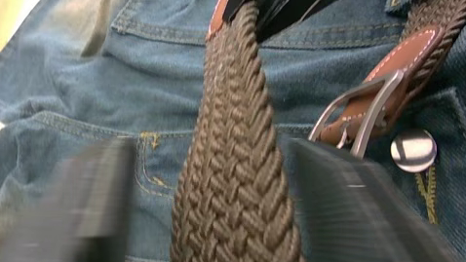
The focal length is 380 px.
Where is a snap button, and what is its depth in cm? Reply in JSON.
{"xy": [413, 146], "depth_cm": 14.6}
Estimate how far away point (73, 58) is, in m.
0.347
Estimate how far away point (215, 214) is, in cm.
7.5
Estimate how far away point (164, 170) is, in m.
0.231
